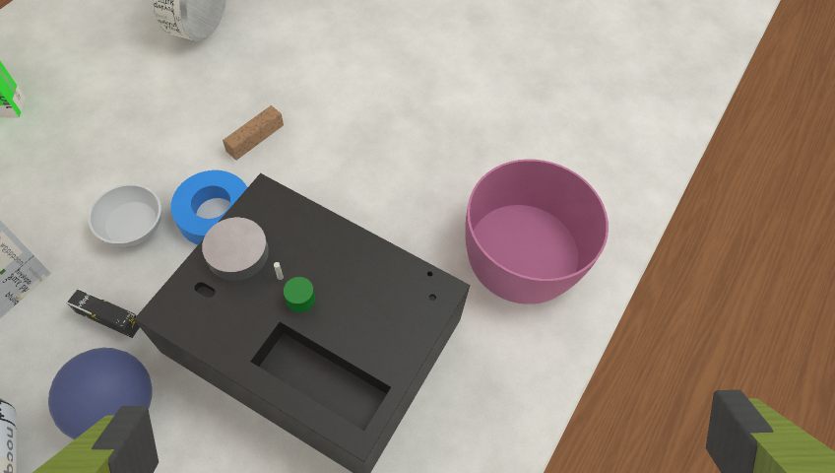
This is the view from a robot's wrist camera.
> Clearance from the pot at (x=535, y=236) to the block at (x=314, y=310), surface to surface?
1.1 inches
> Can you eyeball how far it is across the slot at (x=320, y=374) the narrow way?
1.3 inches
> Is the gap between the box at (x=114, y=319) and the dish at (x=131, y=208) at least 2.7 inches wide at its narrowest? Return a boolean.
false
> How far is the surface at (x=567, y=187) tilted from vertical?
4 degrees
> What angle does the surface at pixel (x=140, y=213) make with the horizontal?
0 degrees
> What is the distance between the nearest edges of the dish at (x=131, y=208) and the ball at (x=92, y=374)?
3.7 inches
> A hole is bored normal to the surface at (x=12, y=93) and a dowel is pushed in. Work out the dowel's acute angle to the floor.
0 degrees
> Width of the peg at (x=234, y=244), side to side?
1.7 inches
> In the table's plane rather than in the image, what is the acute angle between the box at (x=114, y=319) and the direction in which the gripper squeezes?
24 degrees
